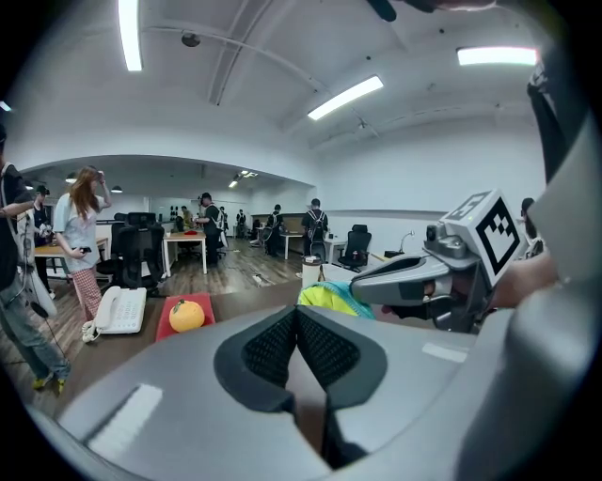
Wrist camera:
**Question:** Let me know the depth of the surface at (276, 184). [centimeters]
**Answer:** 528.1 cm.

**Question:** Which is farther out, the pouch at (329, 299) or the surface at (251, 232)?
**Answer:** The surface at (251, 232).

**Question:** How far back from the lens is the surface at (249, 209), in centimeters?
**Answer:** 598.4 cm.

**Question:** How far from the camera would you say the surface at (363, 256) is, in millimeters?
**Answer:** 2691 mm.

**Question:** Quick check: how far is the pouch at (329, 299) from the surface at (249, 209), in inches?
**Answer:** 248.7 in.

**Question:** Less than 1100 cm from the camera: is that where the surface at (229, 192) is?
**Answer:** Yes.

